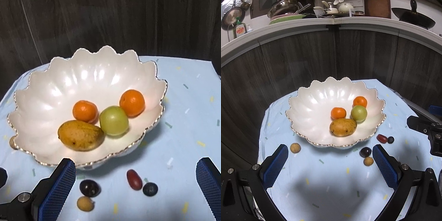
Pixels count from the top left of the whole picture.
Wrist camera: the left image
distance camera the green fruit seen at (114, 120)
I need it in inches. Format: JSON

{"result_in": 10.7}

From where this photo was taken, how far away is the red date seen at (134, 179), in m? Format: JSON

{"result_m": 0.240}

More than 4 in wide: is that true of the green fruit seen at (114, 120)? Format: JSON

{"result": false}

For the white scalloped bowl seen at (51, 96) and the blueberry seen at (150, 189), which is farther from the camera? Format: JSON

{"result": "white scalloped bowl"}

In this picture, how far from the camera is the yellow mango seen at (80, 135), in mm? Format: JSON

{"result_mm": 266}

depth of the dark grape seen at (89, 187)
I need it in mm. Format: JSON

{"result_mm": 226}

